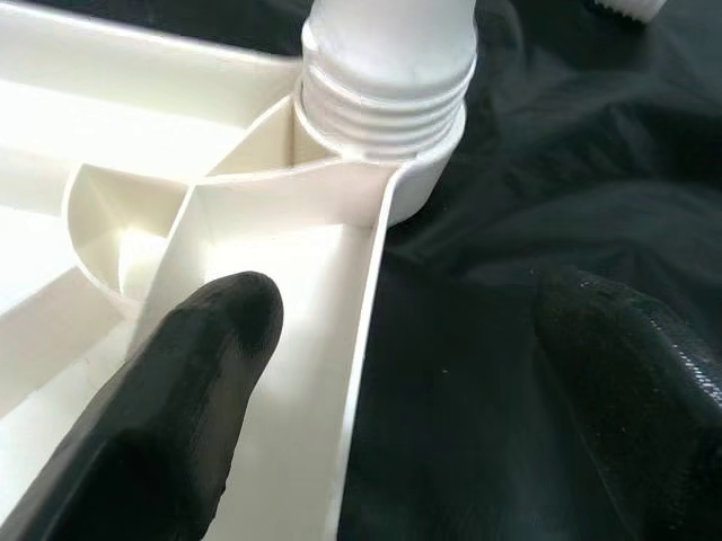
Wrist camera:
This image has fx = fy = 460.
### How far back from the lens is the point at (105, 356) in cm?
15.5

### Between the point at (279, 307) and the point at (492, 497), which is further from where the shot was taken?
point at (492, 497)

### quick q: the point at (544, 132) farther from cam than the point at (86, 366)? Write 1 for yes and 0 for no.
1

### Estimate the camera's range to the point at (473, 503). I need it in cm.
14.4

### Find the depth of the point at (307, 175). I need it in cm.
15.7

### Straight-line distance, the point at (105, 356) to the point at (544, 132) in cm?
20.3

